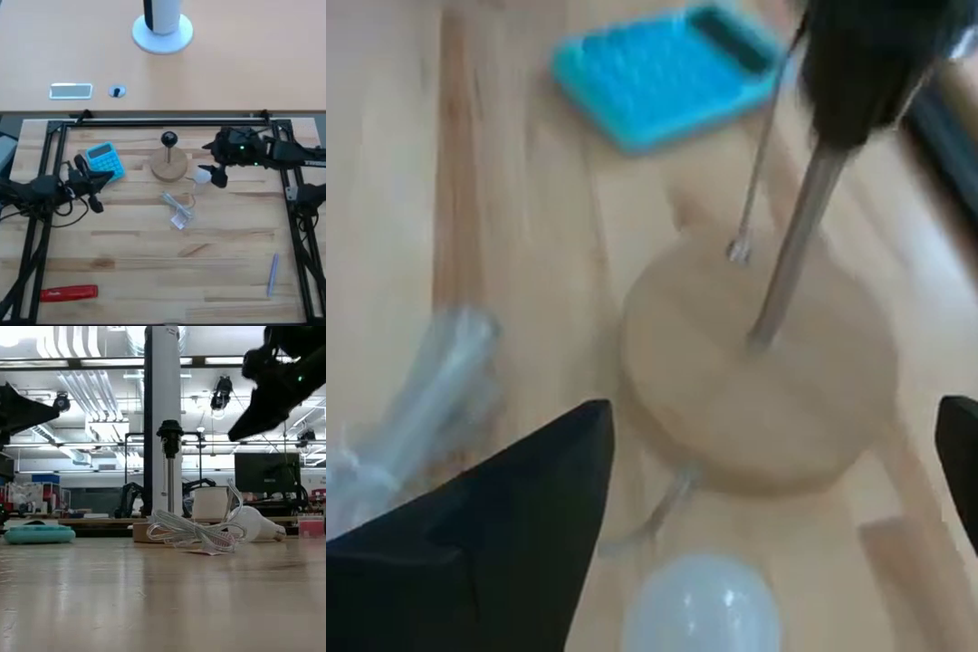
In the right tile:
[INFO] remaining stroke from fingertips to the wooden disc at column 758, row 384: 16 cm
[INFO] lateral correction for the lightbulb at column 700, row 609: Left
[INFO] the lightbulb at column 700, row 609 forward separation from fingertips along the tool axis: 8 cm
[INFO] gripper line to the lightbulb at column 700, row 609, vertical (wrist cam): Down: 13 cm
